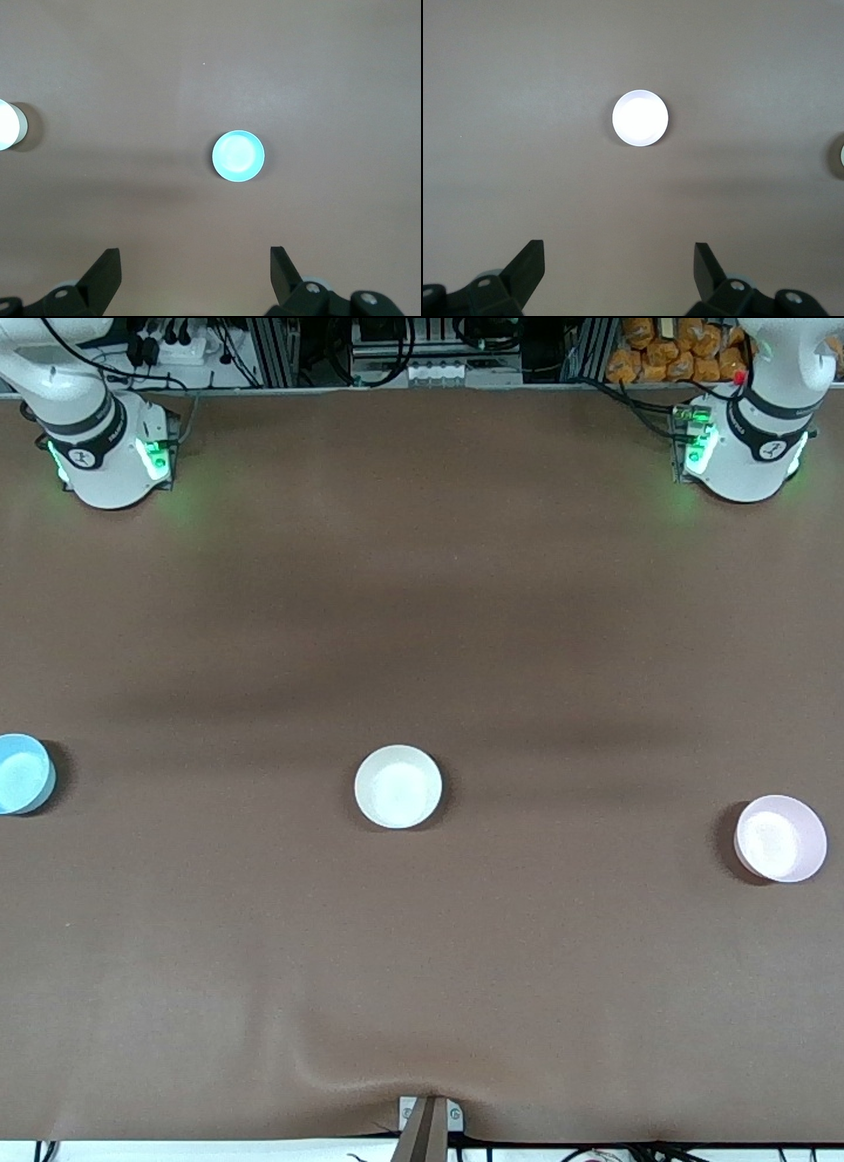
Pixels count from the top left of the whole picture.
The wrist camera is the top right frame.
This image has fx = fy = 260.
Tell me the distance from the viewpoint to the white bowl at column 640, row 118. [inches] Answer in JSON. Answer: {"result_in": 23.0}
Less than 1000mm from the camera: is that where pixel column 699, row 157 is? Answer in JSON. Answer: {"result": true}
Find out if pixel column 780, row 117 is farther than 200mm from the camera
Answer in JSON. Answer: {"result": true}
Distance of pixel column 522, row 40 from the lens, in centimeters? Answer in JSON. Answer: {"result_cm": 57.5}
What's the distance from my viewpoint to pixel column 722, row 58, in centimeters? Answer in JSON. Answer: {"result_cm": 56.7}
